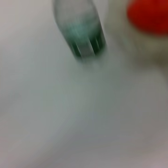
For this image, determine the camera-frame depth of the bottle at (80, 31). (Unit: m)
0.300 metres
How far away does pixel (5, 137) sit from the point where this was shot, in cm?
33.2 centimetres
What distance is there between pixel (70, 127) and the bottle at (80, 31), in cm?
14.0 centimetres
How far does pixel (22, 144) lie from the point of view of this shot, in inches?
12.5 inches
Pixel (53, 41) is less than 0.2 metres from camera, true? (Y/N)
N
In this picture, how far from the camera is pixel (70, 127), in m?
0.312 metres
